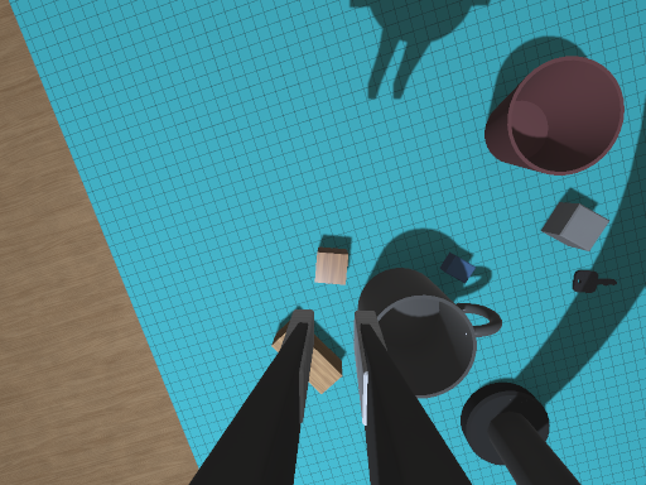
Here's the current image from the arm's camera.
Prompt: Please tell me the depth of the mug near 425,329 as seen from the camera. Use a full sentence.
Response: The mug near 425,329 sits 38.3 cm from the camera.

Prompt: Give me the depth of the cup near 558,118. Use a full sentence.
Response: The cup near 558,118 has a depth from the camera of 33.3 cm.

Prompt: the key near 589,281 vs the point at 46,126, which is further away
Use a full sentence.
Response: Of the key near 589,281 and the point at 46,126, the one with the larger depth is the point at 46,126.

Prompt: Which is more close to camera, the block near 331,265 or the point at 81,459? Use a full sentence.
Response: Looking at the block near 331,265 and the point at 81,459, the camera sits closer to the block near 331,265.

Prompt: Tell me how far it is between the mug near 425,329 and the key near 589,281. Use a full sentence.
Response: The mug near 425,329 and the key near 589,281 sit about 17.7 cm from each other.

Prompt: How far is the block near 331,265 to the cup near 558,118? Reply in plain English.
Response: Straight-line distance, the block near 331,265 to the cup near 558,118: 25.6 cm.

